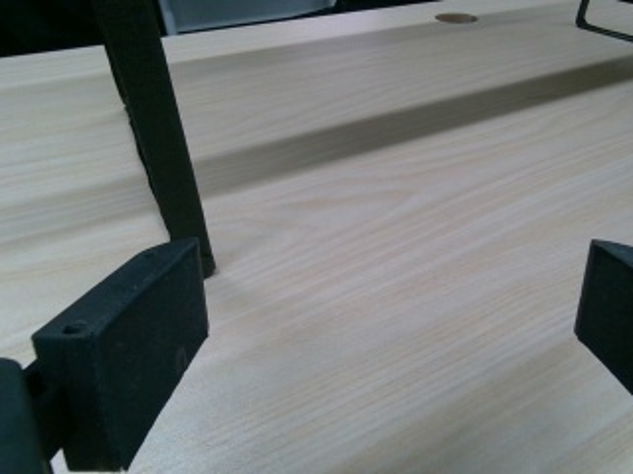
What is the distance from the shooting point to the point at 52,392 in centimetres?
6.5

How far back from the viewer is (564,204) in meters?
0.235

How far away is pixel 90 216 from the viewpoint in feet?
0.823

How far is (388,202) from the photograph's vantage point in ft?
0.802

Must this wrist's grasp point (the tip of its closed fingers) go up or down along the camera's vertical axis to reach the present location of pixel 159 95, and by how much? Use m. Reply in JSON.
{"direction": "up", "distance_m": 0.056}

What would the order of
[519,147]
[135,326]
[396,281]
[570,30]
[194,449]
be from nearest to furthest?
[135,326], [194,449], [396,281], [519,147], [570,30]

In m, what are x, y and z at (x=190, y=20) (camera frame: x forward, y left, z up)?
(1.820, 0.513, 0.896)

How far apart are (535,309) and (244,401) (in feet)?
0.411

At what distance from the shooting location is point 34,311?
196 mm

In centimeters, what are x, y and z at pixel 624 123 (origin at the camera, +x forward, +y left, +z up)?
(31.3, -24.1, 8.9)

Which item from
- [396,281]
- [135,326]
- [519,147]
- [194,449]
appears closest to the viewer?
[135,326]

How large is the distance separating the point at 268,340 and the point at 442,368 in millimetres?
69

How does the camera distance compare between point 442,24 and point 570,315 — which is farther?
point 442,24

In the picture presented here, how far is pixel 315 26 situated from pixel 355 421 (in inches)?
21.12

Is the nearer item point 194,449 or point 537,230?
point 194,449

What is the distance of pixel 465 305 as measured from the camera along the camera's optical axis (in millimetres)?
182

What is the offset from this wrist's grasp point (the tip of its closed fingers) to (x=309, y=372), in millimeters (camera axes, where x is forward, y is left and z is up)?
(49, 22, -43)

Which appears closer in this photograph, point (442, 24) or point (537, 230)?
point (537, 230)

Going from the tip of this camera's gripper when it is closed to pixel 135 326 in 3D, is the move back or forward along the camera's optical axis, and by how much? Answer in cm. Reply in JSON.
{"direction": "back", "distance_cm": 3.8}

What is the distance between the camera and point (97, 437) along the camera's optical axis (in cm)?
6.9

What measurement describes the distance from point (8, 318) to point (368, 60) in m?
0.386

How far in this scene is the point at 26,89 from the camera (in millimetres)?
413

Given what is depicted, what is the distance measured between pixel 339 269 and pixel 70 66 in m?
0.422

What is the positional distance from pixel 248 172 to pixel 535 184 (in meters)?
0.179

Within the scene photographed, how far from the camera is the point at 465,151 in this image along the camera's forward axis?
288mm

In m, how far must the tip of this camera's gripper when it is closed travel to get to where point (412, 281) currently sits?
0.087

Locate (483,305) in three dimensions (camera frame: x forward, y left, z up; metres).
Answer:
(0.181, -0.073, -0.030)
